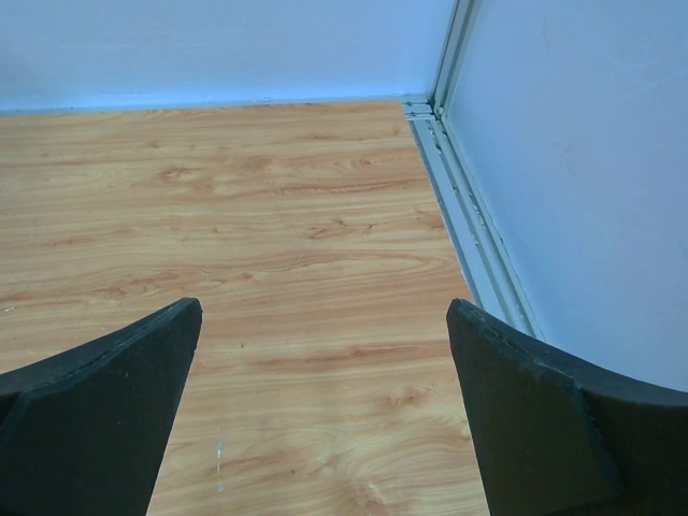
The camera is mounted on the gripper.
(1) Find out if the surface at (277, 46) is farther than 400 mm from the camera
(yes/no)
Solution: Yes
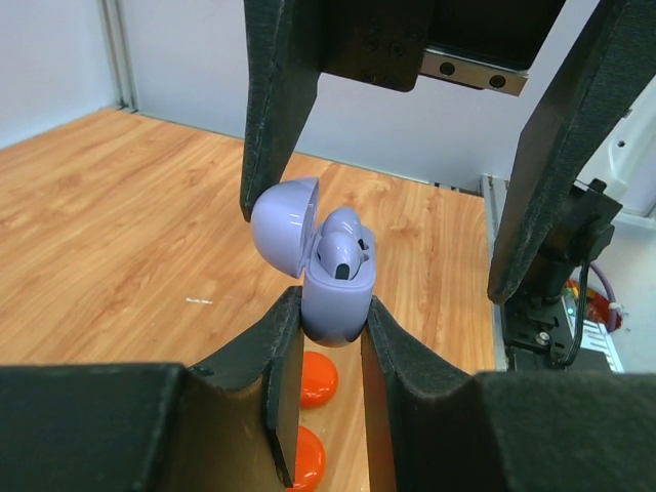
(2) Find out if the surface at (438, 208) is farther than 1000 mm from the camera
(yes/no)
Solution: No
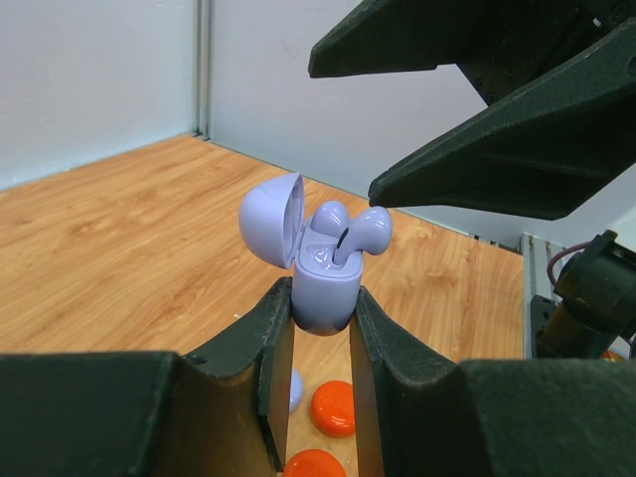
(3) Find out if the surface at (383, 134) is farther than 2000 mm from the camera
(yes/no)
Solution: No
